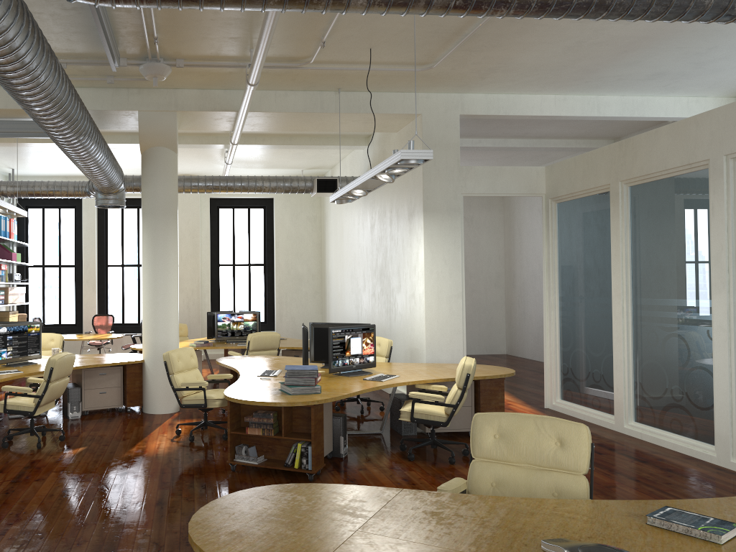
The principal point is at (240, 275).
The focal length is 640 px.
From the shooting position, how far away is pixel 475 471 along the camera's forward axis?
360 cm

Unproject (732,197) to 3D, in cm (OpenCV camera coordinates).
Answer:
(460, -74, 596)

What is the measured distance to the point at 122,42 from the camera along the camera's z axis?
6.99 meters

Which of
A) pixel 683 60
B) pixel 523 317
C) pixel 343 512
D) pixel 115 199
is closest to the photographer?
pixel 343 512

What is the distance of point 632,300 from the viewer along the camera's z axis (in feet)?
24.2

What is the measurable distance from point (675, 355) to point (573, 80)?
3.82 metres

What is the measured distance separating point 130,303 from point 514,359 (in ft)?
40.9

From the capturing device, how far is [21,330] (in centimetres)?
846

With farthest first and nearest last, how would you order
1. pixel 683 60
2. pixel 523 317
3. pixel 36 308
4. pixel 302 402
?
pixel 36 308 → pixel 523 317 → pixel 683 60 → pixel 302 402

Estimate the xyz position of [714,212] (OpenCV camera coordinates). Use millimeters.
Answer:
(4544, -611, 6118)

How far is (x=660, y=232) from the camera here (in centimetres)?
693

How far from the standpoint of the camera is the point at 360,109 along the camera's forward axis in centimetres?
883

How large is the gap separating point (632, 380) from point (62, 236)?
57.4 feet

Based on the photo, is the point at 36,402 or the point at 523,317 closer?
the point at 36,402

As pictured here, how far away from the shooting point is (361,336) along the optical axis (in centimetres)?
735

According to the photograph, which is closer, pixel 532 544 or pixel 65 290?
pixel 532 544

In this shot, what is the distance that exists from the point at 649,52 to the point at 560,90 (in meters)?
1.47

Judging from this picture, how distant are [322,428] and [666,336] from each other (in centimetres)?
401

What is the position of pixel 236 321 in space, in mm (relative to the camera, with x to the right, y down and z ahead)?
(-70, 830, 11595)

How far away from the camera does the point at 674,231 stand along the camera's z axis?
672 centimetres

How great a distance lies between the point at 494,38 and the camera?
22.9 feet

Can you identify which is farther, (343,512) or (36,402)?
(36,402)

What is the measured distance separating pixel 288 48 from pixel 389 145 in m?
3.69
